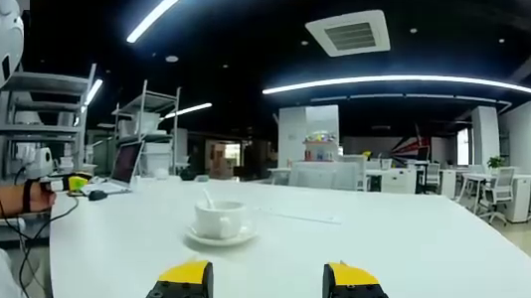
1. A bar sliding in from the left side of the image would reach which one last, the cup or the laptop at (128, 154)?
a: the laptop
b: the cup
b
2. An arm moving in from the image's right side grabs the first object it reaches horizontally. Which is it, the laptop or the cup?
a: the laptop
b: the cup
b
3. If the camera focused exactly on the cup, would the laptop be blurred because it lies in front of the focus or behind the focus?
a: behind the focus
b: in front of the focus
a
